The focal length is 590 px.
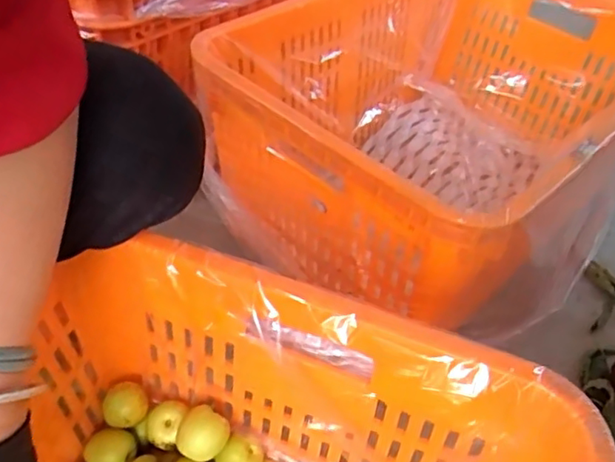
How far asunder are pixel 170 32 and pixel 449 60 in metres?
0.470

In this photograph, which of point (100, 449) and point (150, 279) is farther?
point (100, 449)

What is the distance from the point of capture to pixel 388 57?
0.780 meters

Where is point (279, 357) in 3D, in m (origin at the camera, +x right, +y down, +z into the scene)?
(-0.020, 0.089, 0.414)

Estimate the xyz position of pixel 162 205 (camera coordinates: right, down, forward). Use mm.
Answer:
(-94, -16, 385)

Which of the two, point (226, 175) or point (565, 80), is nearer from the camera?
point (226, 175)

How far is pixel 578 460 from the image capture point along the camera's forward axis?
317 mm

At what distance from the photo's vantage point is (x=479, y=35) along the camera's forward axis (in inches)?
34.67

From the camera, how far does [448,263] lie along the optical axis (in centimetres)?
48.3

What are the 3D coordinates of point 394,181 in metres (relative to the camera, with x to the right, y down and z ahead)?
(0.068, -0.039, 0.464)

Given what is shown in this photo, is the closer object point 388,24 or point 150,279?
point 150,279

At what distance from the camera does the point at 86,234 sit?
1.209 feet

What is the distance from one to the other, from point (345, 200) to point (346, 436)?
207mm

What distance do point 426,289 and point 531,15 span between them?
20.06 inches

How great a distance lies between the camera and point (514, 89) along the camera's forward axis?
878mm

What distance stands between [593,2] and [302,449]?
642 millimetres

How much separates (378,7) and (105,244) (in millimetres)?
516

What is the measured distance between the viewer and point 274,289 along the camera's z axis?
38.4cm

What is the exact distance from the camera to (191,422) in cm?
45.8

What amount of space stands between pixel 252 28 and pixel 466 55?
1.342 feet

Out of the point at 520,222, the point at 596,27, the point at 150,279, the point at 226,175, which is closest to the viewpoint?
the point at 150,279

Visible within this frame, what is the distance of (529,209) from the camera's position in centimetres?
45.7

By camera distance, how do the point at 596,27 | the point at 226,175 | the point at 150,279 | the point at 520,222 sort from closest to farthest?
1. the point at 150,279
2. the point at 520,222
3. the point at 226,175
4. the point at 596,27
